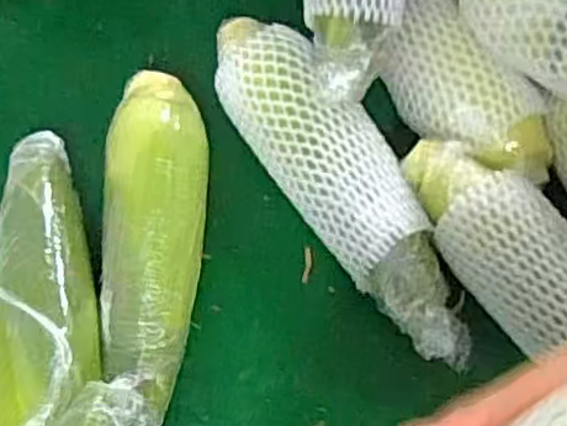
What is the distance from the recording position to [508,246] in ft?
1.54

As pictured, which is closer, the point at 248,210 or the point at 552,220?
the point at 552,220

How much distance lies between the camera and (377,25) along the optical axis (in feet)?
1.63

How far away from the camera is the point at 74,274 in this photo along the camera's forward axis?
479mm

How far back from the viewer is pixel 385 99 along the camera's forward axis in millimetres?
549

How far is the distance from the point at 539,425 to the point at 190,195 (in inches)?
11.01

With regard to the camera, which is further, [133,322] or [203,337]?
[203,337]

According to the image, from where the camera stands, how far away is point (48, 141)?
0.53 meters

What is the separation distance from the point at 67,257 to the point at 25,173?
0.07m

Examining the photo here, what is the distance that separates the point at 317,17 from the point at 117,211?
0.573ft

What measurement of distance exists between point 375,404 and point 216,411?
0.10 meters

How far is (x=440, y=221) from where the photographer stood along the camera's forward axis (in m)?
0.49

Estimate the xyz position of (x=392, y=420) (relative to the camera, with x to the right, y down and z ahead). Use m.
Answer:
(0.069, 0.132, 0.494)

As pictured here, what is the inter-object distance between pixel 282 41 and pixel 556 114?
186 mm

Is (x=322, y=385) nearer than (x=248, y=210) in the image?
Yes

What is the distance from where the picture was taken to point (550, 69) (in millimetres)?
483

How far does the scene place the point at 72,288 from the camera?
473 mm

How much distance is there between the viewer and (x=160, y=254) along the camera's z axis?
47.6cm

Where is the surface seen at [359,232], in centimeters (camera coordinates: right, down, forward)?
(4.6, 1.3, 48.7)

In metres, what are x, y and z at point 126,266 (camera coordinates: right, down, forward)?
(-0.096, 0.033, 0.474)

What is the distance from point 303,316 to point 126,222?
0.436 ft
